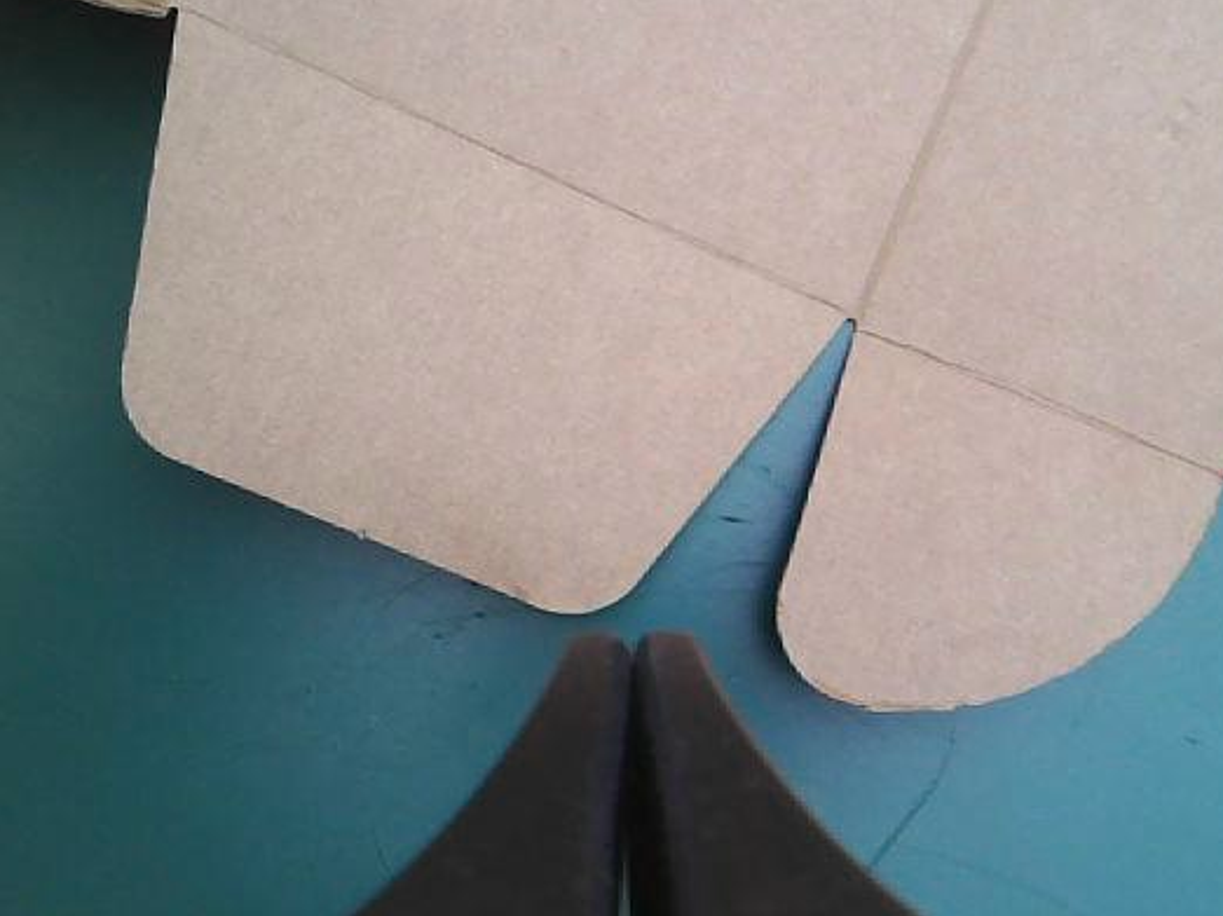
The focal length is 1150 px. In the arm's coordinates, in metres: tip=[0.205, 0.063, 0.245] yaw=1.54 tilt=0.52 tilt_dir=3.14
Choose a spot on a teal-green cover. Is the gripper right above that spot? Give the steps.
Teal-green cover: pixel (151, 797)
Spot straight below the gripper: (624, 652)
Error right in the picture ≈ -0.115 m
Error up in the picture ≈ -0.038 m
Picture right, in the arm's axes = (cos(yaw), sin(yaw)) = (cos(1.54), sin(1.54)) = (0.031, 1.000)
Picture up, in the arm's axes = (-sin(yaw), cos(yaw)) = (-1.000, 0.031)
Move = error right · picture right + error up · picture up = -0.115 · (0.031, 1.000) + (-0.038) · (-1.000, 0.031) = (0.034, -0.116) m
Goal = tip + move = (0.205, 0.063) + (0.034, -0.116) = (0.239, -0.053) m
Length of the move = √(0.034² + (-0.116)²) = 0.121 m
Lined up (within 0.02 m)? 0.121 ≥ 0.02, so no
